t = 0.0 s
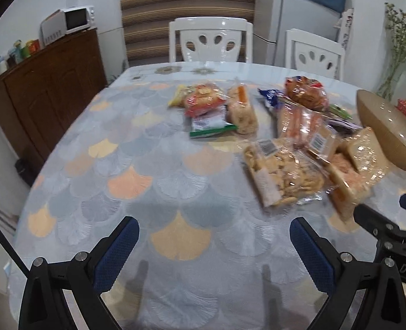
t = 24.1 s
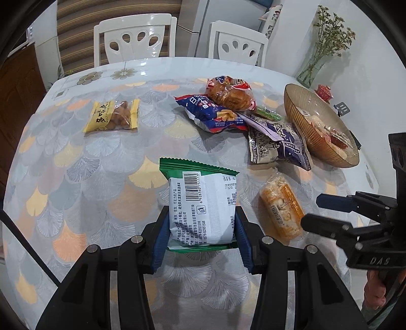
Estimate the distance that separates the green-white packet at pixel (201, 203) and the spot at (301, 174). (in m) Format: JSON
{"answer_m": 0.231}

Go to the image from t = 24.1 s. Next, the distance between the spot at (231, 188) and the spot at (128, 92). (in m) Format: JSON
{"answer_m": 0.283}

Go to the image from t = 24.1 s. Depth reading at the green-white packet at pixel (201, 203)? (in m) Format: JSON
{"answer_m": 0.110}

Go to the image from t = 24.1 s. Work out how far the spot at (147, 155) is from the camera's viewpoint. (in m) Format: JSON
{"answer_m": 0.205}

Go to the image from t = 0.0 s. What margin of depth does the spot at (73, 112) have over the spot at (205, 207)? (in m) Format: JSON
{"answer_m": 0.910}

